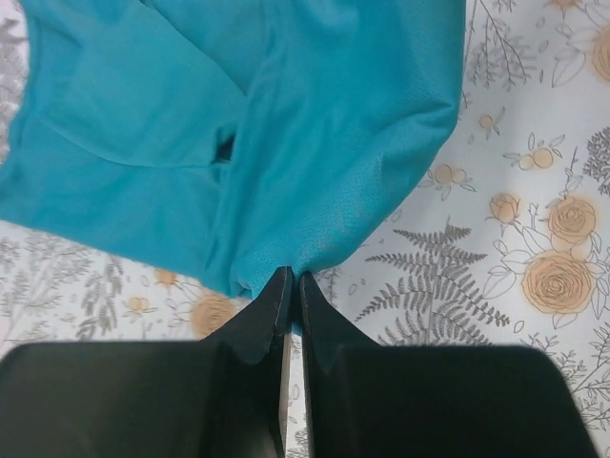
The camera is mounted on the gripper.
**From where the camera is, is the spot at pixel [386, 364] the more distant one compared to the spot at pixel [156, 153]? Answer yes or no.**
no

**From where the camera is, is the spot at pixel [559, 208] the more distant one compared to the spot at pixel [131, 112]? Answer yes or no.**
no

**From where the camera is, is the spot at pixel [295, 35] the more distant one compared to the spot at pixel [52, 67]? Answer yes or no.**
no

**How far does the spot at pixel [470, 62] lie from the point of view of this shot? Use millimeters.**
246 millimetres

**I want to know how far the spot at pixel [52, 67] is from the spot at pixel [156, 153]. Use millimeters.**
133 millimetres

